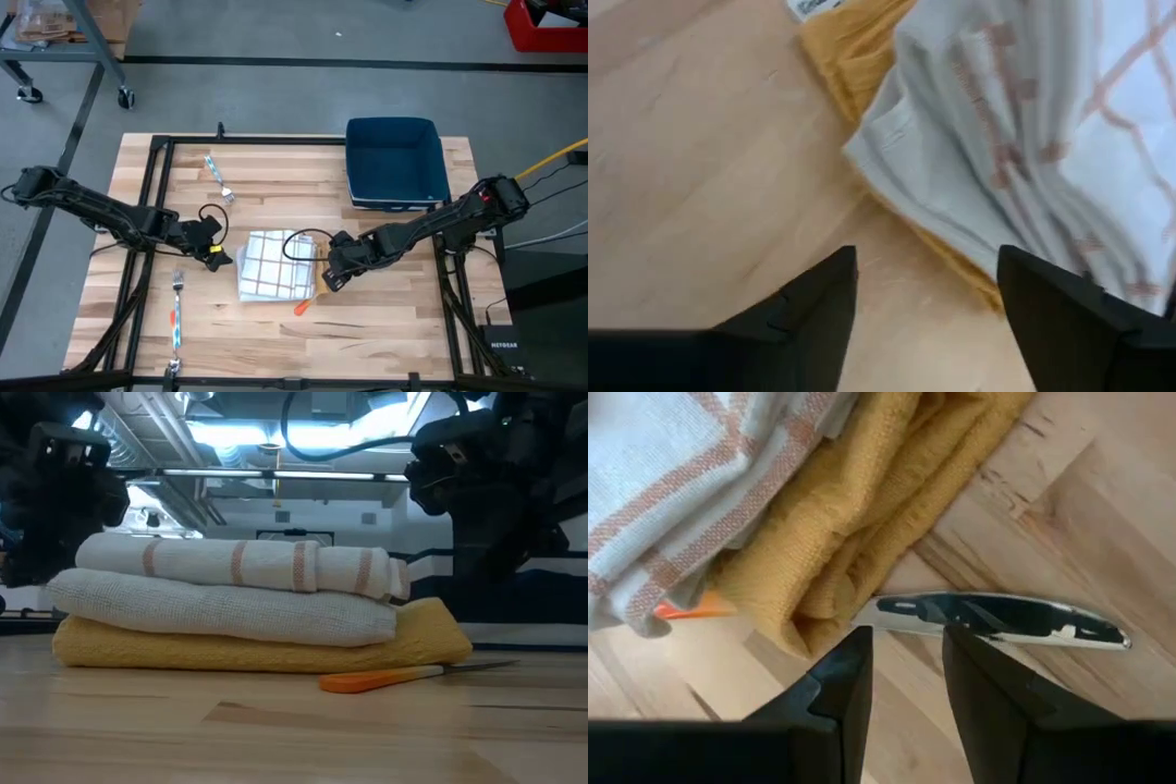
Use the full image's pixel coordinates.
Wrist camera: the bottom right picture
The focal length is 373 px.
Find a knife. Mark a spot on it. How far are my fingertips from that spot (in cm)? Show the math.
Where the fingertips would meet: pixel (913, 641), depth: about 10.9 cm
Knife: pixel (994, 619), depth: about 15.1 cm
Ahead = object depth - fingertip depth = 15.1 - 10.9 = 4.2 cm
Right of the fingertips: about 3.7 cm
Down from the fingertips: about -0.2 cm
Total distance = sqrt(ahead^2 + right^2 + down^2) = sqrt(4.2^2 + 3.7^2 + (-0.2)^2) = 5.6 cm
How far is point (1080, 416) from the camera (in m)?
0.135
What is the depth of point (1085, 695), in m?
0.147
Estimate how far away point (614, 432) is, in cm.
10.6
